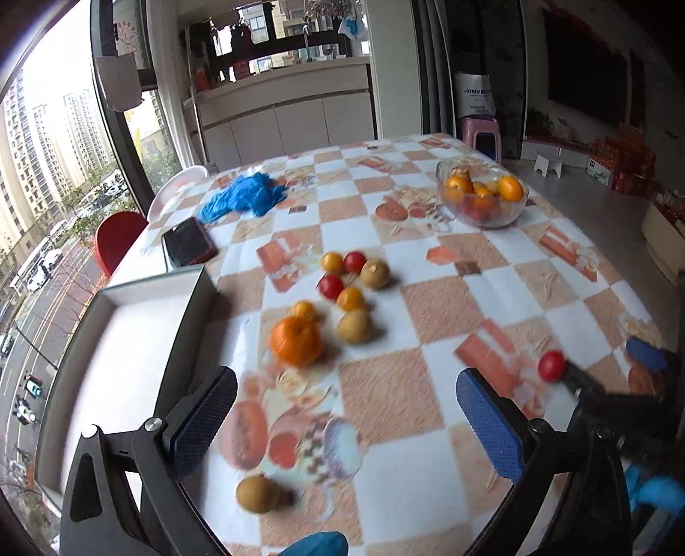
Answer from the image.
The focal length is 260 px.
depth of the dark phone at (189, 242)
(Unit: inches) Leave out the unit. 13.3
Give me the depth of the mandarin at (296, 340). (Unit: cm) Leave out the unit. 17.5
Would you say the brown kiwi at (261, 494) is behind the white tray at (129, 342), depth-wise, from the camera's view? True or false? False
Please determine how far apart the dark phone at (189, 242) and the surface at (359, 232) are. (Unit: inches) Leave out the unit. 9.9
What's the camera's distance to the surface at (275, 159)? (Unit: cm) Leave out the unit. 57.7
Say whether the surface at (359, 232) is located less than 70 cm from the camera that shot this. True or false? True
